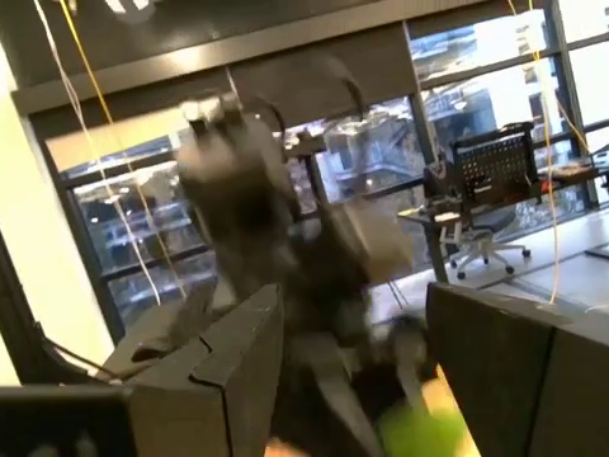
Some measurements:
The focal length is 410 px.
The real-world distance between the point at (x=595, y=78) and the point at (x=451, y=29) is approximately 163 centimetres.
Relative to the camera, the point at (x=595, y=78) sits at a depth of 399 centimetres.
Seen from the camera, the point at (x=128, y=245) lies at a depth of 354 centimetres.
